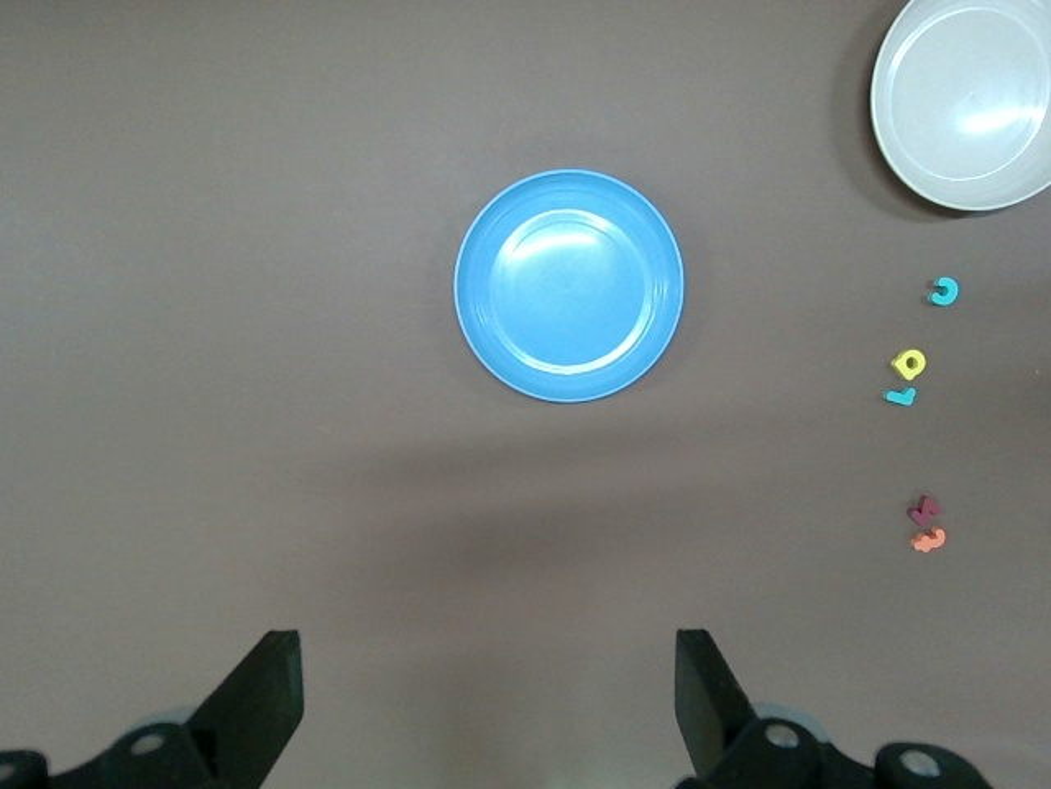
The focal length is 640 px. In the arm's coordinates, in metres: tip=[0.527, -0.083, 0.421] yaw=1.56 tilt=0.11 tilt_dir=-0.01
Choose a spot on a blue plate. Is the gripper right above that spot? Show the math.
Blue plate: pixel (567, 286)
Where the gripper would land: (518, 382)
Gap right in the image ≈ 0.044 m
Gap up in the image ≈ 0.081 m
Image right, in the arm's axes = (cos(yaw), sin(yaw)) = (cos(1.56), sin(1.56)) = (0.011, 1.000)
Image up, in the arm's axes = (-sin(yaw), cos(yaw)) = (-1.000, 0.011)
Move = gap right · image right + gap up · image up = 0.044 · (0.011, 1.000) + 0.081 · (-1.000, 0.011) = (-0.081, 0.045) m
Target = tip + move = (0.527, -0.083) + (-0.081, 0.045) = (0.446, -0.038) m
Distance to move = √((-0.081)² + 0.045²) = 0.093 m
Lined up (within 0.02 m)? 0.093 ≥ 0.02, so no
